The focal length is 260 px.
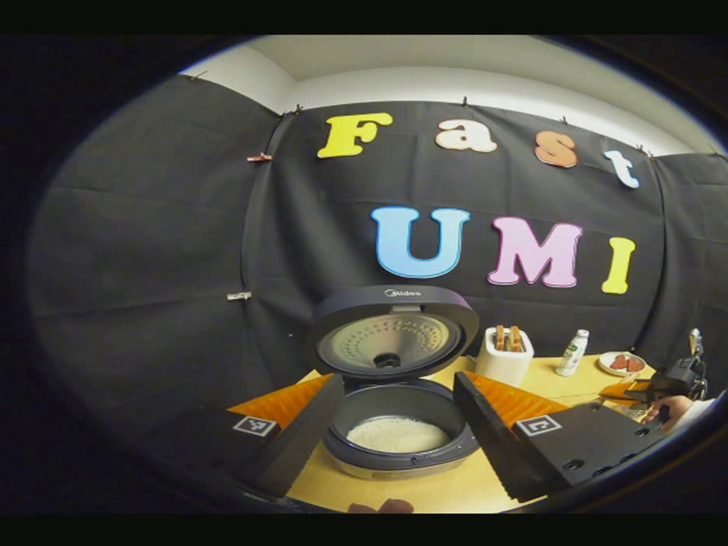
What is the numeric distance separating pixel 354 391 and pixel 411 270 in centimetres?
55.2

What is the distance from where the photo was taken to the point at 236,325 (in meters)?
0.97

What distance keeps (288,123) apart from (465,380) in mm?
1212

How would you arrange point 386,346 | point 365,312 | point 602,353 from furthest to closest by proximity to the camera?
point 602,353, point 386,346, point 365,312

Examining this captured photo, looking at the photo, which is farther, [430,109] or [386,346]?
[430,109]

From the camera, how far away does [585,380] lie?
46.3 centimetres

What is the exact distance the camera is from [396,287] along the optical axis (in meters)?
0.29

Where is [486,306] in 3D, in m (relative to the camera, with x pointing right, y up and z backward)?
(0.425, -0.133, -0.785)

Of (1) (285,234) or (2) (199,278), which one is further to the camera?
(1) (285,234)

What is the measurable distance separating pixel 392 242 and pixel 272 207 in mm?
525

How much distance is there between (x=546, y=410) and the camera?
6.8 cm

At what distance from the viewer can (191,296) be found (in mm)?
762

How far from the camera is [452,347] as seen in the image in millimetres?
358

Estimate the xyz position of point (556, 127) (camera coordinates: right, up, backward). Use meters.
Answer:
(0.755, 0.701, -0.621)

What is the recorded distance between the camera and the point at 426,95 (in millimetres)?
777

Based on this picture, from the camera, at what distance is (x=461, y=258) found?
2.627 ft

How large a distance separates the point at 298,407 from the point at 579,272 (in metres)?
0.98

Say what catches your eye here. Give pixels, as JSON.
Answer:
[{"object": "rice cooker", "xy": [399, 454]}]
